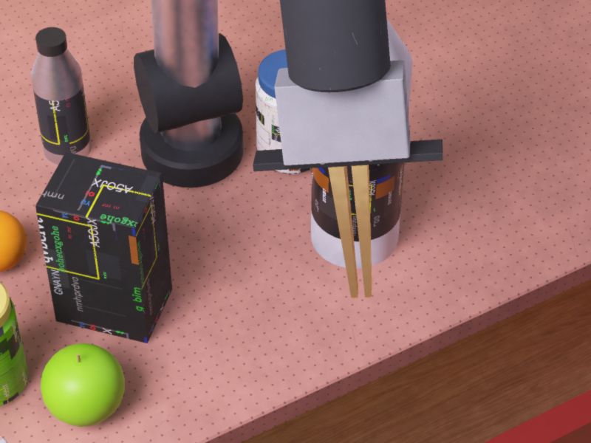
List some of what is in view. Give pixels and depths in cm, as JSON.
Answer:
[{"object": "box", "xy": [106, 246], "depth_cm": 134.9}]

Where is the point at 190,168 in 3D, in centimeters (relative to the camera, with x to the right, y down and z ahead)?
(-10.6, -5.4, 155.1)

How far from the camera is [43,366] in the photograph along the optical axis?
4.662 feet

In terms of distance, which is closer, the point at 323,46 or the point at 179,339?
the point at 323,46

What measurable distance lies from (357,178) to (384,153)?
30 mm

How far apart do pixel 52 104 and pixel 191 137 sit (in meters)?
0.14

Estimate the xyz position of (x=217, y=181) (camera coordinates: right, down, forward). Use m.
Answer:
(-0.080, -0.041, 1.576)

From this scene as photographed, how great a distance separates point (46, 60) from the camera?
150.6 centimetres

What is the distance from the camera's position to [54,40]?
1.50 metres

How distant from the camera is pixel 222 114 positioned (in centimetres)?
153.2

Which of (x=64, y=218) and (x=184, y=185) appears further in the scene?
(x=184, y=185)

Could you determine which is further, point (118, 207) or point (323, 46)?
point (118, 207)

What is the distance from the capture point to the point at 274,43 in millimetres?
1730

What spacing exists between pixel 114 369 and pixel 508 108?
22.01 inches

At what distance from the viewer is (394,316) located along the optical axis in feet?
4.80

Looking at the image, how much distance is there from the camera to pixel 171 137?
155.7cm

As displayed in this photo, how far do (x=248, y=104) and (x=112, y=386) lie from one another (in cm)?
43.4

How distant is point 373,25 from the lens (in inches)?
39.84
